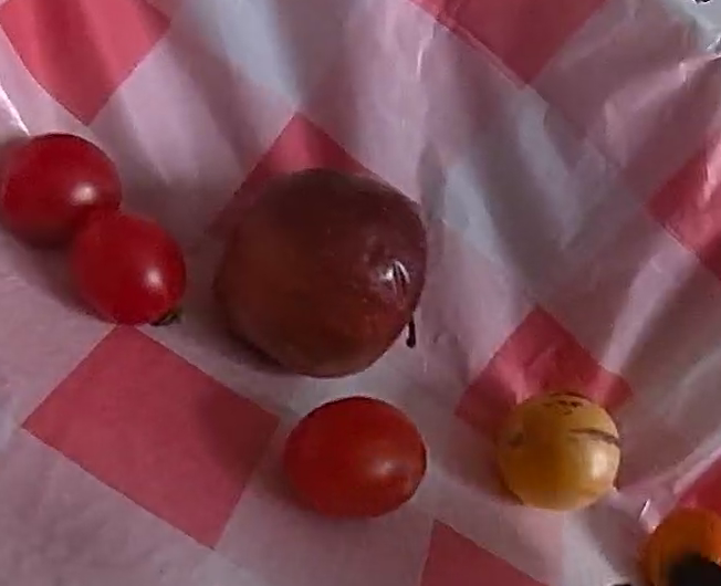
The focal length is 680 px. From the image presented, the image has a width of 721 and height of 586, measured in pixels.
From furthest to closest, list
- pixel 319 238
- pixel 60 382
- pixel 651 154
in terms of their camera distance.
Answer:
pixel 651 154 > pixel 319 238 > pixel 60 382

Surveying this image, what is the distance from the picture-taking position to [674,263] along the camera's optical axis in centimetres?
22.7

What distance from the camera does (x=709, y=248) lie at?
22.0cm

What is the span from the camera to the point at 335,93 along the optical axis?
0.751 feet

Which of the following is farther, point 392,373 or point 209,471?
point 392,373

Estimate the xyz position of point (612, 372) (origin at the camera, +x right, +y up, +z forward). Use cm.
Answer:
(9.9, -2.8, 25.3)

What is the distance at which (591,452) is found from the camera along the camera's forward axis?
0.21 meters

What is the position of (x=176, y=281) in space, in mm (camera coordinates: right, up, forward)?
(-53, 4, 191)

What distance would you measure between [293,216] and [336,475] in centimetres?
7.3

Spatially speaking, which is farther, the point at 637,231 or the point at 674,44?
the point at 637,231

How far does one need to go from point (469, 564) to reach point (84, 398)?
4.93 inches

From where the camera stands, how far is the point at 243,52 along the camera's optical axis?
0.23 m

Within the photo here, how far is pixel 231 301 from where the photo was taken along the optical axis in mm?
204

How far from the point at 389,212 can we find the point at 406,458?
0.230 ft

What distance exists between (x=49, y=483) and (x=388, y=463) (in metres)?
0.09

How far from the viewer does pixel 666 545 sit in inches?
9.38

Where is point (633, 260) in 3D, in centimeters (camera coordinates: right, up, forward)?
(9.7, 1.4, 23.0)

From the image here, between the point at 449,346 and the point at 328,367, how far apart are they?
0.224 feet

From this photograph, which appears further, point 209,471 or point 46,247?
point 46,247

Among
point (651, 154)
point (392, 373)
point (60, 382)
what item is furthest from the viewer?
point (392, 373)

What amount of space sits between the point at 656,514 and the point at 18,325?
262 millimetres

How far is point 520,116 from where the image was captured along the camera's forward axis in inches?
8.77

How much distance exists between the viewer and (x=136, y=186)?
8.89 inches
